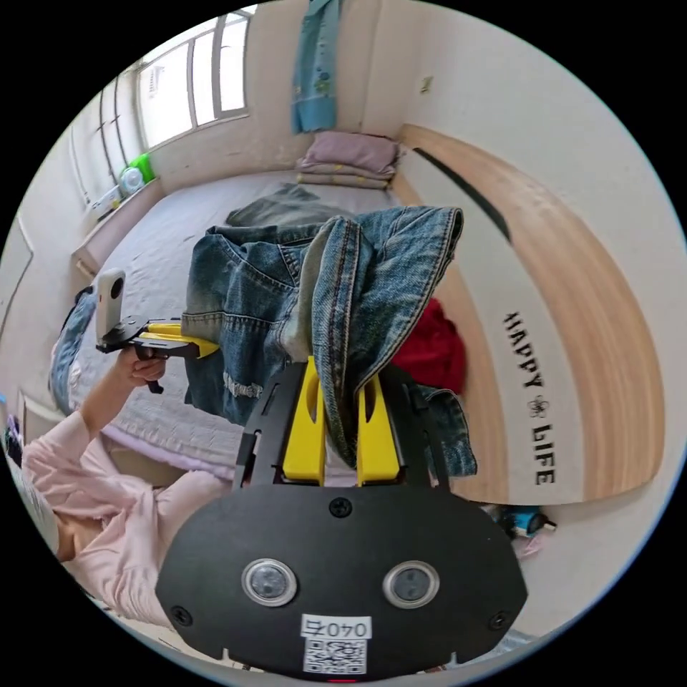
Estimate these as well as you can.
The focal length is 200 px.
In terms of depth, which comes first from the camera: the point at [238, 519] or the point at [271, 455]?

The point at [238, 519] sits closer.

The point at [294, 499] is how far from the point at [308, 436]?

About 2.6 cm.

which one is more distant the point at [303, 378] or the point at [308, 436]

The point at [303, 378] is the farther one.

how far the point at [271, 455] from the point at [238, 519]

2.6 cm

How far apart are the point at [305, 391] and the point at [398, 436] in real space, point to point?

Around 4.3 cm, point to point.

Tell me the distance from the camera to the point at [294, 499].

Depth: 4.5 cm.

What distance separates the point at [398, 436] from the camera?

Maybe 6.9 cm.

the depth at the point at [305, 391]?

Depth: 8.7 cm.

